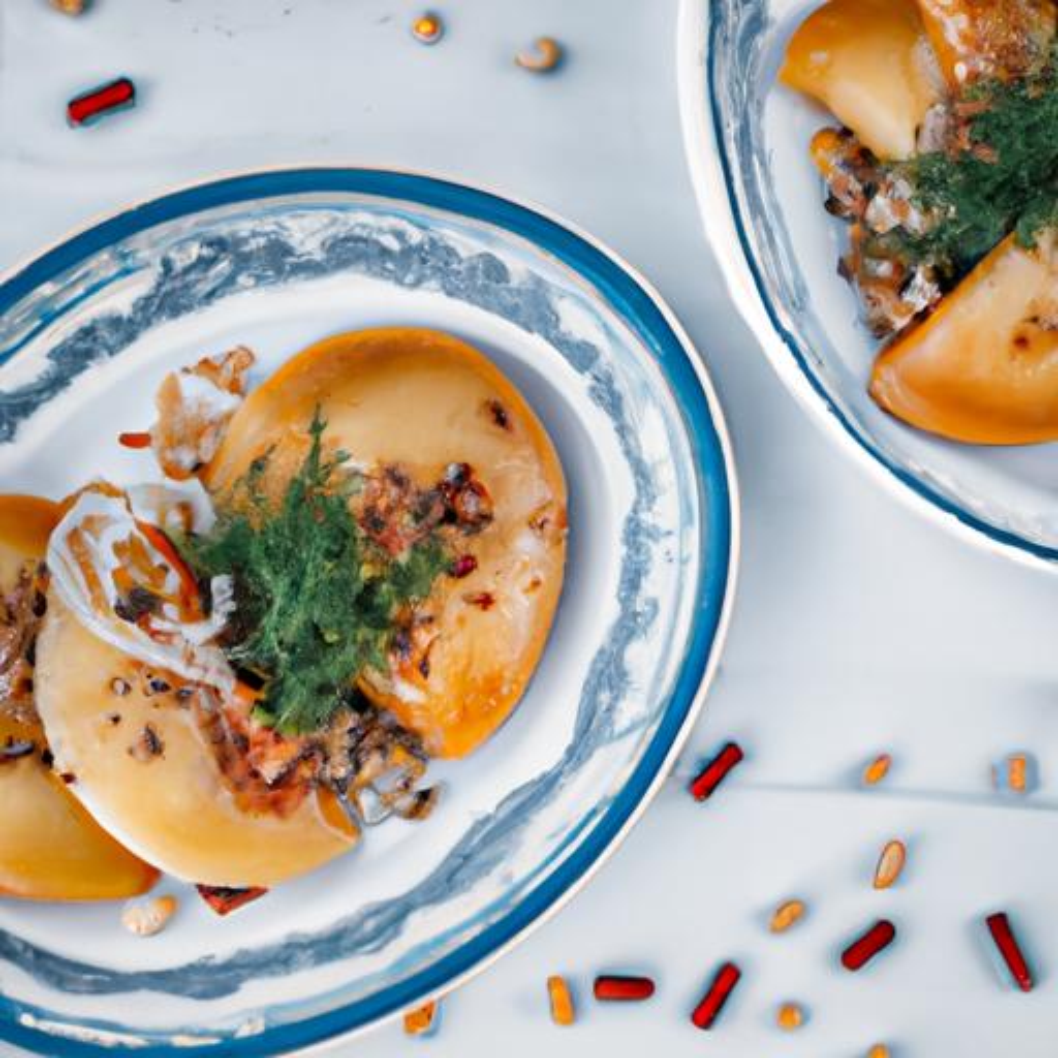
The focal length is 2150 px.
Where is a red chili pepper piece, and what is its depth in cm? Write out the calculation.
Position in the image: (1009, 949)
Opposite edges: (994, 914), (1030, 990)
Apparent span = sqrt((1030 - 994)**2 + (990 - 914)**2) = 84 px
Actual span ~ 2.0 cm
Distance from the camera = focal length * actual span / apparent span = 2150 * 2.0 / 84 = 51.2 cm
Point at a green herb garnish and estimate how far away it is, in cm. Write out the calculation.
Position in the image: (310, 587)
Opposite edges: (315, 418), (323, 724)
Apparent span = sqrt((323 - 315)**2 + (724 - 418)**2) = 306 px
Actual span ~ 6.7 cm
Distance from the camera = focal length * actual span / apparent span = 2150 * 6.7 / 306 = 47.1 cm
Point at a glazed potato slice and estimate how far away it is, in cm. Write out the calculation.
Position in the image: (422, 441)
Opposite edges: (360, 333), (517, 701)
Apparent span = sqrt((517 - 360)**2 + (701 - 333)**2) = 400 px
Actual span ~ 8.9 cm
Distance from the camera = focal length * actual span / apparent span = 2150 * 8.9 / 400 = 47.8 cm
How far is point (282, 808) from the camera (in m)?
0.483
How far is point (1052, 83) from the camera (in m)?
0.442
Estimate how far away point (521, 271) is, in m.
0.483
